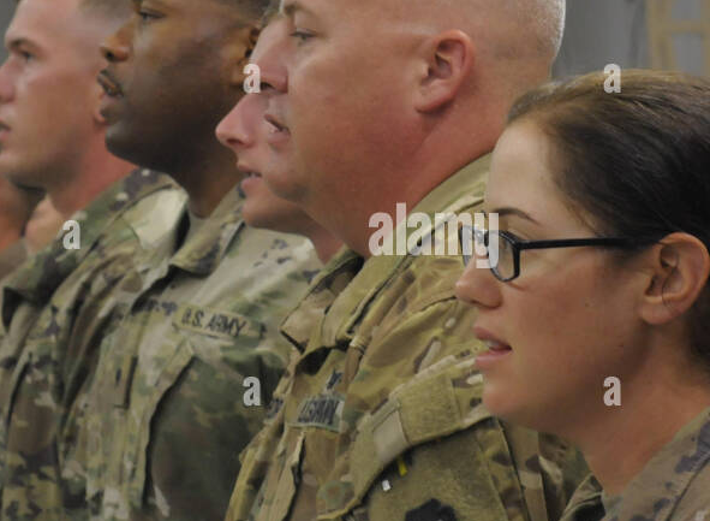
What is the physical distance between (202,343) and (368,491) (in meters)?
0.81

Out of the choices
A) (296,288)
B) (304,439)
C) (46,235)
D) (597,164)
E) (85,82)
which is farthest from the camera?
(46,235)

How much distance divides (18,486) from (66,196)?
68 centimetres

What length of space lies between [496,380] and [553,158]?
232 millimetres

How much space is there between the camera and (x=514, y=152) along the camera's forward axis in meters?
1.94

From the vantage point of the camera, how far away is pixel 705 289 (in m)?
1.88

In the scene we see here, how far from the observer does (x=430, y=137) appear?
236 centimetres

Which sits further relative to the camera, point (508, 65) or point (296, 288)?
point (296, 288)

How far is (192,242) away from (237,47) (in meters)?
0.34

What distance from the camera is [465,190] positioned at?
7.52 ft

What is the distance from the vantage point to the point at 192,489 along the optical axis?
109 inches

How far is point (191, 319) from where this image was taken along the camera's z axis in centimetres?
284

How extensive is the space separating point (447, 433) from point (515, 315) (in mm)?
179

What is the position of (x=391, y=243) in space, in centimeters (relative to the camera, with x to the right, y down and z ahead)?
(4, -2, 233)

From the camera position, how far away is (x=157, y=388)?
278 cm

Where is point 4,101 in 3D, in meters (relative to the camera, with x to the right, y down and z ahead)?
(-0.70, -0.32, 3.80)

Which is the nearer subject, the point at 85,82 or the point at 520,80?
the point at 520,80

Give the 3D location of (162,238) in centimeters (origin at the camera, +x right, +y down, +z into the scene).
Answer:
(-34, -4, 332)

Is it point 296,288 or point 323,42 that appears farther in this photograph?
point 296,288

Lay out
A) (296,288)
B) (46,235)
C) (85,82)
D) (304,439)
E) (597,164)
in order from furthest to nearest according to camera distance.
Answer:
(46,235), (85,82), (296,288), (304,439), (597,164)

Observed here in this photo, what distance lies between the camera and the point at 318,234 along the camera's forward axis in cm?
275

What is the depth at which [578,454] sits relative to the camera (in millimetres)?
2089

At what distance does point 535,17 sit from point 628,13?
9283 mm
